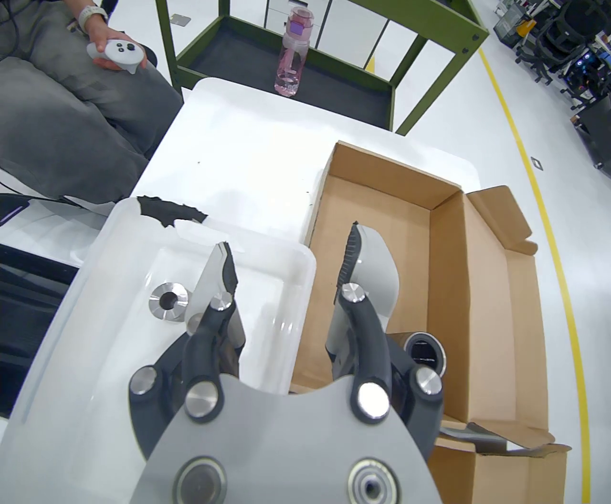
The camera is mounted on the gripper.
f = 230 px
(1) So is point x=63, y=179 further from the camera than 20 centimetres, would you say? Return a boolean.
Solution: True
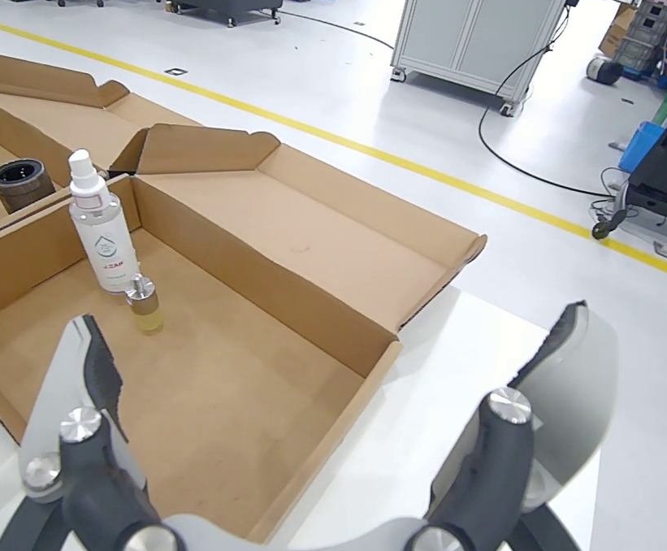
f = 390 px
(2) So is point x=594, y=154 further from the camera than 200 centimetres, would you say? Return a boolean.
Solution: True
